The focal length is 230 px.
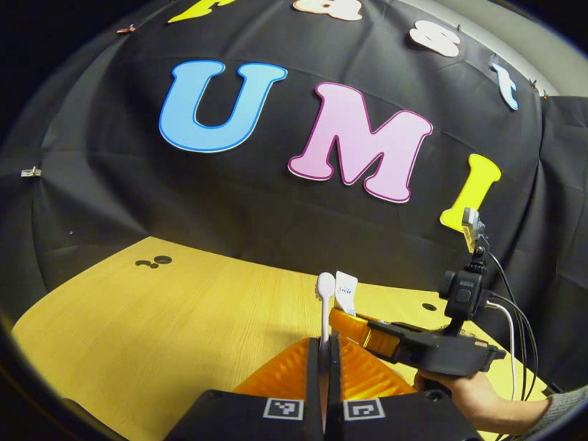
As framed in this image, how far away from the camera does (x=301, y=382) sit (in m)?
0.078

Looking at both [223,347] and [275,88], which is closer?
[223,347]

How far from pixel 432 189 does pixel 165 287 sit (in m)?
0.771

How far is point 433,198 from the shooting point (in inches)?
23.32

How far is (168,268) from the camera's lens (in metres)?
0.529

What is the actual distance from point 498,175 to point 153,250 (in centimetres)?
118.9

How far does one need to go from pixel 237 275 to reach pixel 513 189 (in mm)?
1051

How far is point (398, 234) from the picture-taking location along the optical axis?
24.62 inches

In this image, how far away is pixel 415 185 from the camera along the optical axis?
581 mm

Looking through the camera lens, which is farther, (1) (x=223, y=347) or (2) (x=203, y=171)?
(2) (x=203, y=171)

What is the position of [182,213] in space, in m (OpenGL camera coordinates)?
(-0.318, 0.029, -0.597)

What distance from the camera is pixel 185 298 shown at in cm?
43.0

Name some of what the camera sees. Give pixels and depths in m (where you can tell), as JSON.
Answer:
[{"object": "slim white plastic toothbrush", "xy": [324, 304]}, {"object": "pale wooden worktop", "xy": [169, 318], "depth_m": 0.353}]

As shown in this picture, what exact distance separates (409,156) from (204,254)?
67.5 cm

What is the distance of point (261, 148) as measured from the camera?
54.4 cm

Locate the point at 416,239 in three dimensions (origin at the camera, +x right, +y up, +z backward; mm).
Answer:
(376, -60, -628)

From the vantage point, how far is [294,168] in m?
0.559

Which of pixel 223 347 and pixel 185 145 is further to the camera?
pixel 185 145
